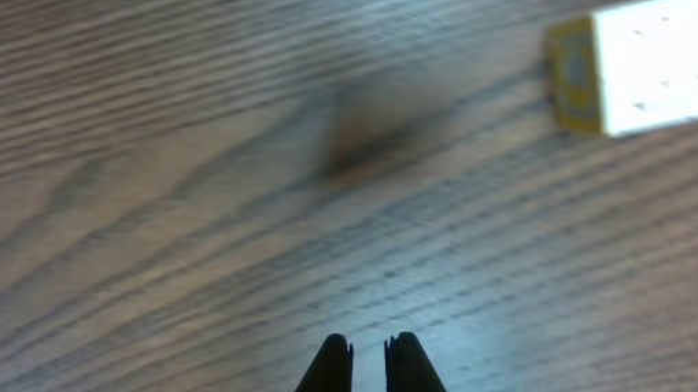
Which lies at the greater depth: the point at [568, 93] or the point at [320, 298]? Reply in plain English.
the point at [320, 298]
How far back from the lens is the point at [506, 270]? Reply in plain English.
Approximately 14.6 centimeters.
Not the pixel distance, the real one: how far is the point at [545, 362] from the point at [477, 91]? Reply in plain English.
Best guess: 9.7 centimeters.
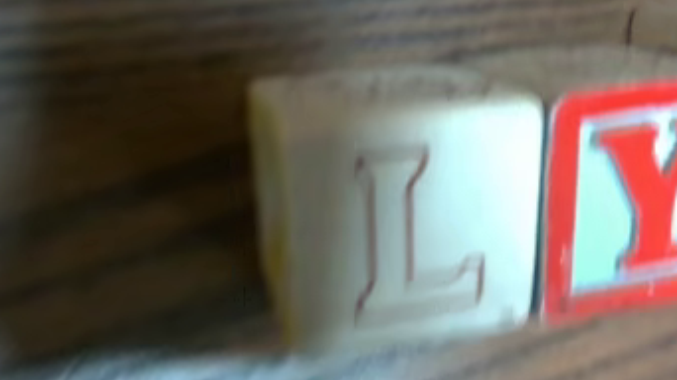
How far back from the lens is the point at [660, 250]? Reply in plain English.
Approximately 8.1 centimeters.
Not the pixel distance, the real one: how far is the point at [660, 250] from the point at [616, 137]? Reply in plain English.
Best guess: 1.8 centimeters.
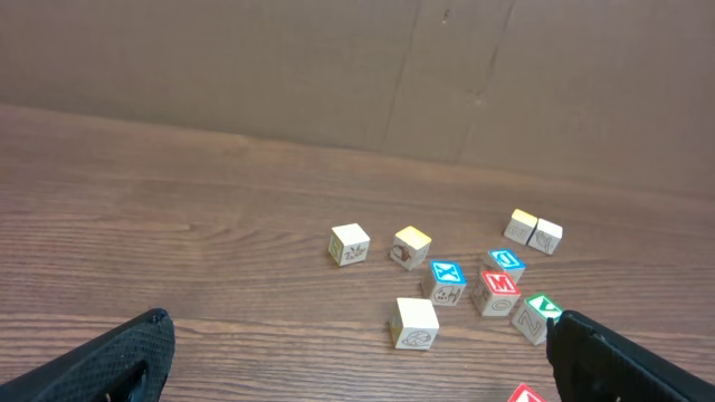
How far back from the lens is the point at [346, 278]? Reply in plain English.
Approximately 35.7 centimeters.
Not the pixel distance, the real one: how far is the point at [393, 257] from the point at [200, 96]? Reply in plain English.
Best guess: 40.1 centimeters.
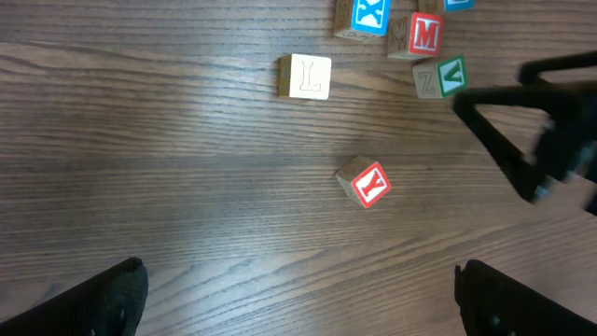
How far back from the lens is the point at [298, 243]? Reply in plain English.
Approximately 27.7 centimeters.
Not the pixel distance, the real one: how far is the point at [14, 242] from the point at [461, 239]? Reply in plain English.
Best guess: 40.8 centimeters.
